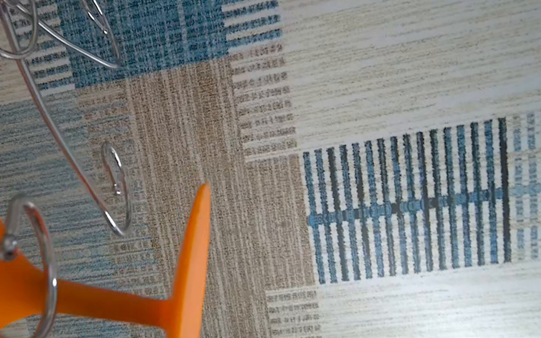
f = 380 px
**Which sits in front relative to the camera, the spot at pixel [428, 130] or the spot at pixel [83, 28]? Tell me briefly.**
Should be the spot at pixel [83, 28].

**In this picture, how far from the camera is the spot at pixel [305, 21]? Answer in a sentence.**
The spot at pixel [305, 21] sits about 0.446 m away.

**What's the depth to the spot at pixel [488, 209]? Answer in a sentence.**
The depth is 0.515 m.

**The spot at pixel [230, 249] — depth? Answer in a sentence.**
I'd estimate 0.489 m.

**distance camera the spot at pixel [460, 43]
Tell me briefly.**
Approximately 0.473 m.

